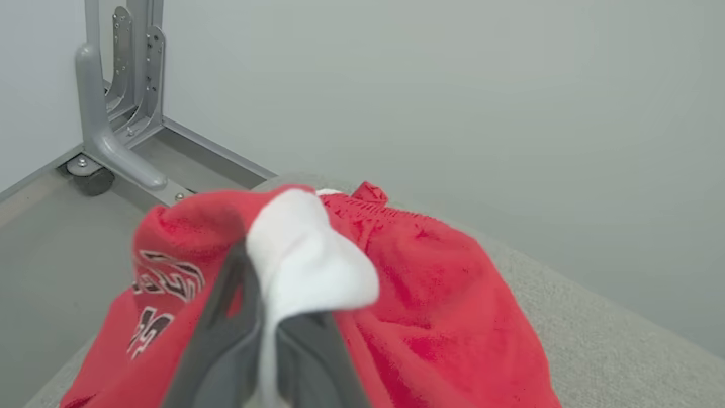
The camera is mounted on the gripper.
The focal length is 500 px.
- what depth is pixel (185,162) at
- 73.6 centimetres
- Depth to pixel (49,9), please.
- 49.3 centimetres
- Need depth of pixel (602,196) from the camera.
- 62.2 centimetres
